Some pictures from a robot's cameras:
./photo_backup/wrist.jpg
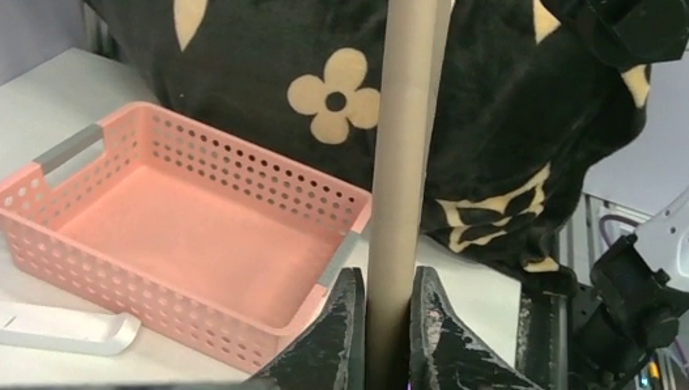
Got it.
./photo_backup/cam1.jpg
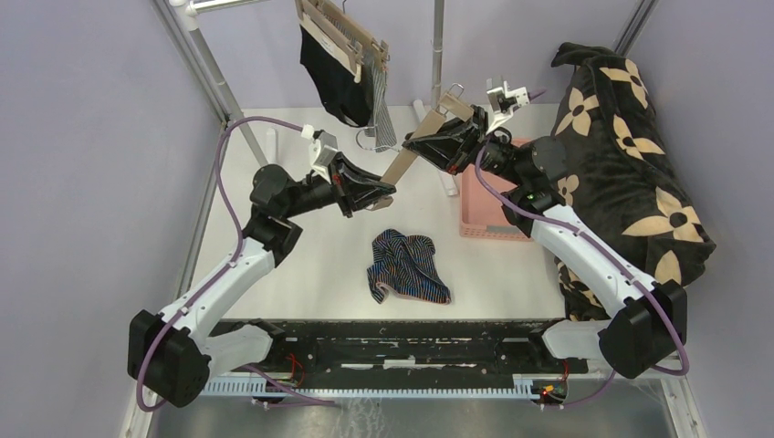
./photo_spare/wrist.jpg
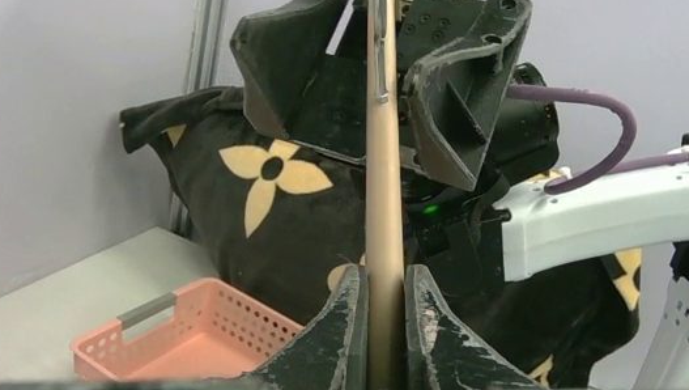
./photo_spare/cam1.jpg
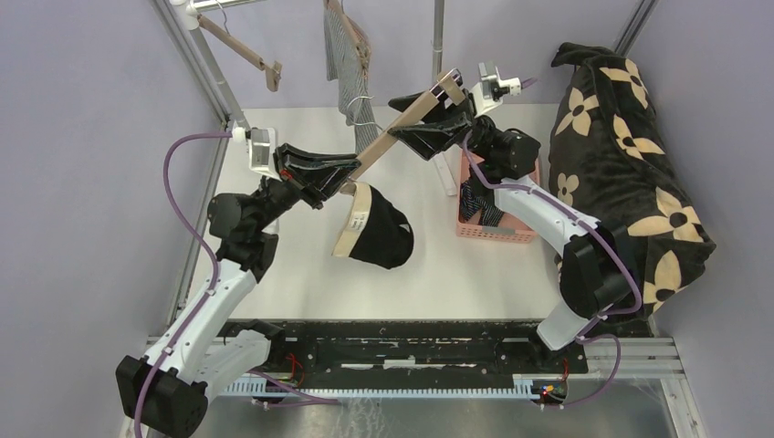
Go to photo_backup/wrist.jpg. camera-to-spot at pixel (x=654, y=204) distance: 79.9 cm.
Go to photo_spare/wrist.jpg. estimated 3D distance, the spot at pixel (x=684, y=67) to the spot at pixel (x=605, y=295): 30.8 cm.
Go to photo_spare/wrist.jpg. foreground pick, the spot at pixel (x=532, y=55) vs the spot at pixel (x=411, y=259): The spot at pixel (x=411, y=259).
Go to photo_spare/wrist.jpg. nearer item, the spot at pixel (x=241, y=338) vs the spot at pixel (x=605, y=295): The spot at pixel (x=605, y=295).
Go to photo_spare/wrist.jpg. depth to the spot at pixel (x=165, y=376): 69.2 cm.
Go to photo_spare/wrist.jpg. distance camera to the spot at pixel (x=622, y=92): 71.3 cm.
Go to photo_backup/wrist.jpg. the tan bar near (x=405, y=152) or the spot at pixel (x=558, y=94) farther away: The spot at pixel (x=558, y=94).
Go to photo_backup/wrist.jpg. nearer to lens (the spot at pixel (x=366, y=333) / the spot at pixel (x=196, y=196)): The spot at pixel (x=366, y=333).
